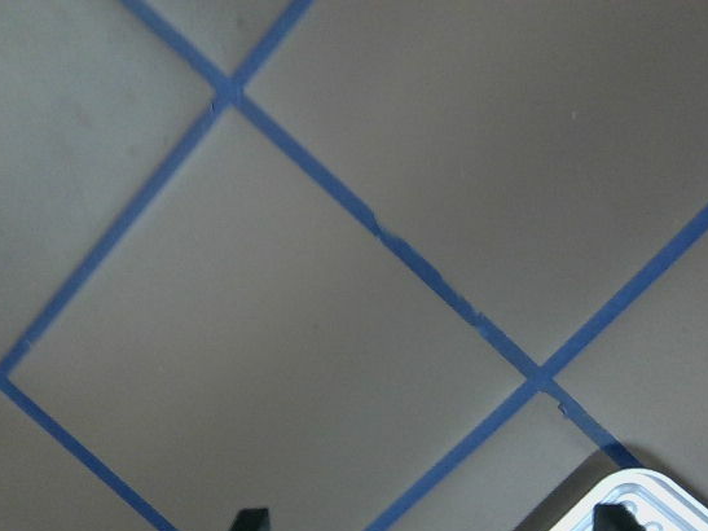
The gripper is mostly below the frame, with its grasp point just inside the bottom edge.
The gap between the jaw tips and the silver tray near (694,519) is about two hundred fifty-eight millimetres.
